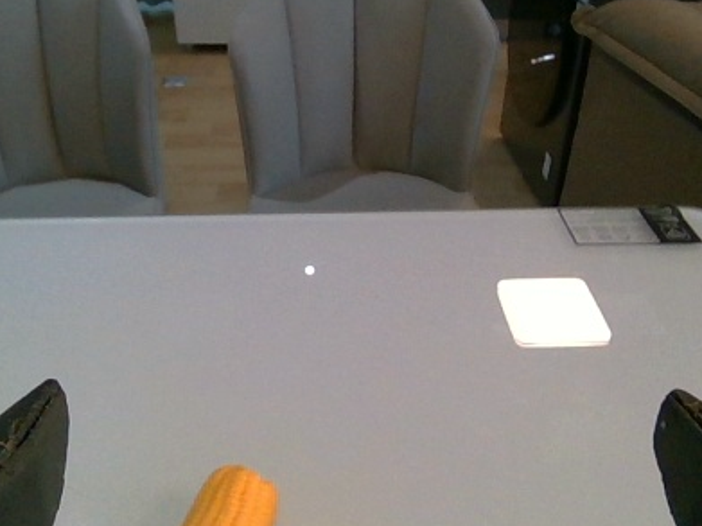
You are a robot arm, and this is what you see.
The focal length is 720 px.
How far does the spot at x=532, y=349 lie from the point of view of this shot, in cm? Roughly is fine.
around 65 centimetres
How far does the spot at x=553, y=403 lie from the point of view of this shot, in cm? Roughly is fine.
around 59 centimetres
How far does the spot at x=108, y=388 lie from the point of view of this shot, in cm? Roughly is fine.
around 59 centimetres
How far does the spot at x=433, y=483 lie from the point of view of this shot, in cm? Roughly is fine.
around 51 centimetres
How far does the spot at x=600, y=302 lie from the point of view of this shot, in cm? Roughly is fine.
around 71 centimetres
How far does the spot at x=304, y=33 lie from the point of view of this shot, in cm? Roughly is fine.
around 122 centimetres
